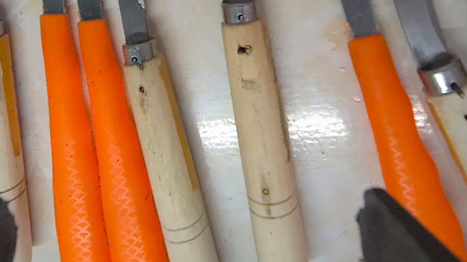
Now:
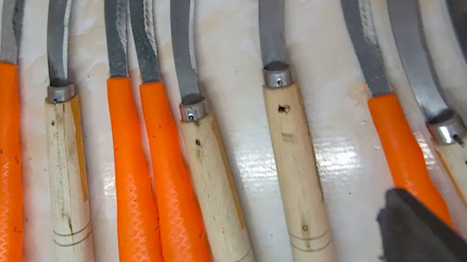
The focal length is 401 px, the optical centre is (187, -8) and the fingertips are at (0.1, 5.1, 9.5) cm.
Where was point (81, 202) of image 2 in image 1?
[11, 157]
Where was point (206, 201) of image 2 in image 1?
[151, 158]
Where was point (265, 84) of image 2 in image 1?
[224, 20]
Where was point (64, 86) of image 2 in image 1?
out of view
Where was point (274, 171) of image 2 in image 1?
[233, 124]
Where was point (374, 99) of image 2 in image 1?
[356, 41]
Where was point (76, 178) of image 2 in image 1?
[4, 130]
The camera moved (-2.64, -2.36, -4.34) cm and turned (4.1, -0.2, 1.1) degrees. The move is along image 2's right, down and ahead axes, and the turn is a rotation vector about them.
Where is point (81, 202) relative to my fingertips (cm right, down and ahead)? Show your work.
In image 1: (11, 157)
Lens distortion: small
Without the rotation = (11, 157) rotated by (-4.1, 0.2, -1.1) degrees = (10, 195)
Parallax in x = 10 - 81 = -71 px
Pixels from centre = 10 - 187 = -177 px
Depth = (focal length × move right - pixels from centre × move ahead) / parallax = (401 × (-2.64) - (-177) × (-4.34)) / (-71) = (-1058.64 - 768.18) / (-71) = -1826.82 / (-71) = 25.7 cm
Right of the camera ≈ -6.8 cm
Down from the camera ≈ 12.7 cm
Offset = (right, down, depth) - fingertips = (-6.8, 12.7, 25.7) - (0.1, 5.1, 9.5) = (-6.9, 7.6, 16.2) cm
Between the fingers? no
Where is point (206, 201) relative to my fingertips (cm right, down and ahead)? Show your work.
In image 1: (151, 158)
Lens distortion: small
Without the rotation = (151, 158) rotated by (-4.1, 0.2, -1.1) degrees = (155, 193)
Parallax in x = 155 - 206 = -51 px
Pixels from centre = 155 - 187 = -32 px
Depth = (focal length × move right - pixels from centre × move ahead) / parallax = (401 × (-2.64) - (-32) × (-4.34)) / (-51) = (-1058.64 - 138.88) / (-51) = -1197.52 / (-51) = 23.5 cm
Right of the camera ≈ 1.1 cm
Down from the camera ≈ 11.5 cm
Offset = (right, down, depth) - fingertips = (1.1, 11.5, 23.5) - (0.1, 5.1, 9.5) = (1.0, 6.4, 14.0) cm
Between the fingers? no
